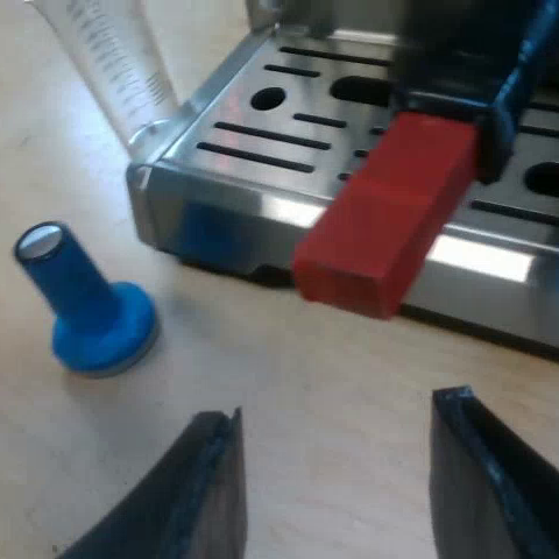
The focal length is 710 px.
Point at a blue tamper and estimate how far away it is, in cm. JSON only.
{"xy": [105, 331], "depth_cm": 33.1}
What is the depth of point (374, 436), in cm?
29.0
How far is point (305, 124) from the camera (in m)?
0.34
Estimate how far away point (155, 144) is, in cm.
35.4
